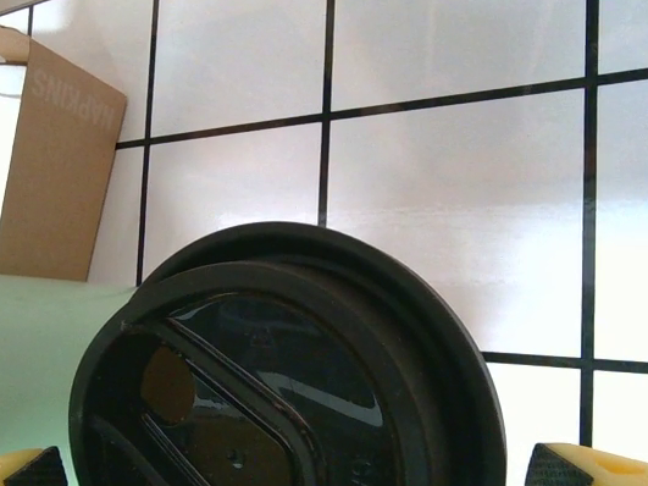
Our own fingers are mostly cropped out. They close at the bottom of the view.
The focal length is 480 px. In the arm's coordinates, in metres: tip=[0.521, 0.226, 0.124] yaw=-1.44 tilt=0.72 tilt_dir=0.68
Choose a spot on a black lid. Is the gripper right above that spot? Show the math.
Black lid: pixel (283, 412)
Where the gripper would land: (293, 472)
Error right in the image ≈ 0.004 m
Error up in the image ≈ 0.014 m
Image right, in the arm's axes = (cos(yaw), sin(yaw)) = (cos(-1.44), sin(-1.44)) = (0.130, -0.991)
Image up, in the arm's axes = (-sin(yaw), cos(yaw)) = (0.991, 0.130)
Move = error right × image right + error up × image up = 0.004 × (0.130, -0.991) + 0.014 × (0.991, 0.130) = (0.014, -0.002) m
Goal = tip + move = (0.521, 0.226) + (0.014, -0.002) = (0.535, 0.224) m
Length of the move = √(0.014² + (-0.002)²) = 0.014 m
Lined up (within 0.02 m)? 0.014 < 0.02, so yes
